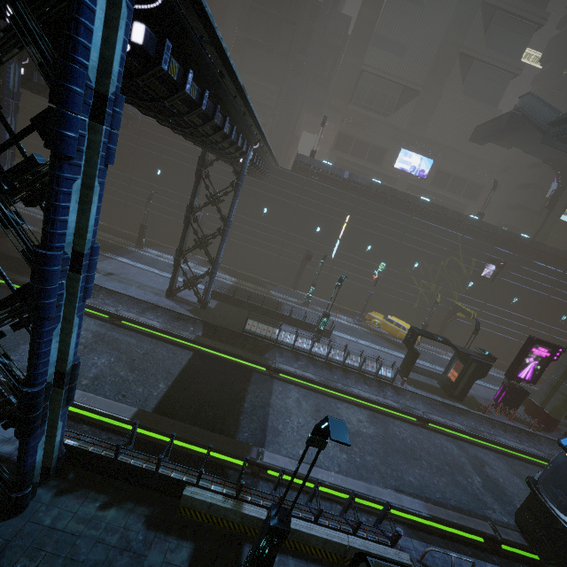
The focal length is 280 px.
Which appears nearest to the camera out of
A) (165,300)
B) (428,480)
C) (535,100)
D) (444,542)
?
(444,542)

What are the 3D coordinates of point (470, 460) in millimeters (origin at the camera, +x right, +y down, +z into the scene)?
(10771, 10160, 16297)

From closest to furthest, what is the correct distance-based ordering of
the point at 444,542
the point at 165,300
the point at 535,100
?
the point at 444,542
the point at 165,300
the point at 535,100

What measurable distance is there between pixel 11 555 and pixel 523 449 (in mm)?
24463

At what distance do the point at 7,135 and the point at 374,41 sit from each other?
44.1 m

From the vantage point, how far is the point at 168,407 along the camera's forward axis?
41.4 ft

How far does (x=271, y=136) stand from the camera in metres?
42.7

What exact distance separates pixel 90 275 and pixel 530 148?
4308cm

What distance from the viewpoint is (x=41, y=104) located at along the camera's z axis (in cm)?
2922

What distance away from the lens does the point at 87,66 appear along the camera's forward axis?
4.46 m

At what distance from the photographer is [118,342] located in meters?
15.5

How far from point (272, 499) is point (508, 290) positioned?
35290mm

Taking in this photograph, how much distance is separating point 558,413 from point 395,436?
540 inches

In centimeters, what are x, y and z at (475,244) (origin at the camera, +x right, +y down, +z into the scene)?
(2077, -427, 3070)

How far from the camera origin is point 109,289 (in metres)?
18.5

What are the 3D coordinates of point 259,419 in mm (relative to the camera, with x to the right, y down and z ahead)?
(-1180, 6588, 13734)

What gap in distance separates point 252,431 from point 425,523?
25.5ft

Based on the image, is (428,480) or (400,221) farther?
(400,221)

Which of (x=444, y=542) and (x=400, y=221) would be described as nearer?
(x=444, y=542)

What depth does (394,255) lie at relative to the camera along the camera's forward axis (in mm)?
31656

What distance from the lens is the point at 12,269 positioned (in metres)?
18.0

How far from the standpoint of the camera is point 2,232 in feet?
64.8
